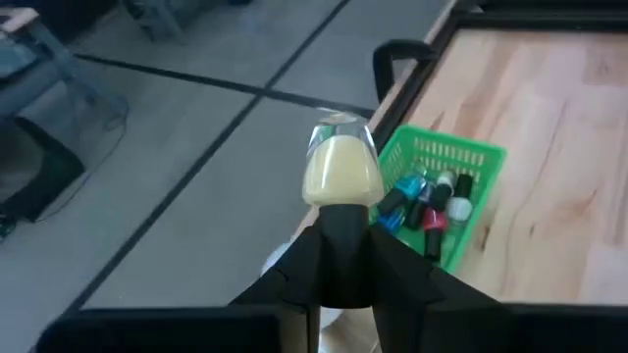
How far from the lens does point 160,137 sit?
2269 millimetres

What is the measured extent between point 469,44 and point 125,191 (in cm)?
215.2

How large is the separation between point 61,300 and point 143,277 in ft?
1.68

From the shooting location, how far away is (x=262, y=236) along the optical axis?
1.50 metres

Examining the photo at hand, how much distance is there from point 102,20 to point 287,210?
421.7cm

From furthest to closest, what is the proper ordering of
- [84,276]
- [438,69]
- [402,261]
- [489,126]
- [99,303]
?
1. [84,276]
2. [99,303]
3. [438,69]
4. [489,126]
5. [402,261]

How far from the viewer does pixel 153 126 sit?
2390mm

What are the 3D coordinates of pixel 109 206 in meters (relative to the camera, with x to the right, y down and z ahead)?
(-1.312, 0.170, 2.002)

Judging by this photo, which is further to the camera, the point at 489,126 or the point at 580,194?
the point at 489,126

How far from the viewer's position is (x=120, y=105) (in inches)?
105.12

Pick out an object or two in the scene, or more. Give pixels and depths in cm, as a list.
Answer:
- pale cream nail polish bottle (340, 171): 10.1 cm

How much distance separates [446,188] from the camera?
338 mm

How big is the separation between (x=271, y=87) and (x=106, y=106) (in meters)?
1.65

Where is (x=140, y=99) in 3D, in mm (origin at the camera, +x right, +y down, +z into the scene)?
(-1498, -686, 2700)

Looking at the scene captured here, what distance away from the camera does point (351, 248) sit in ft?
0.30

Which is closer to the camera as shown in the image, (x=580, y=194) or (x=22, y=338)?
(x=580, y=194)

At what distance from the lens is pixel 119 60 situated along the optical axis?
3371mm

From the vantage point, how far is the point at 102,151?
7.865 feet
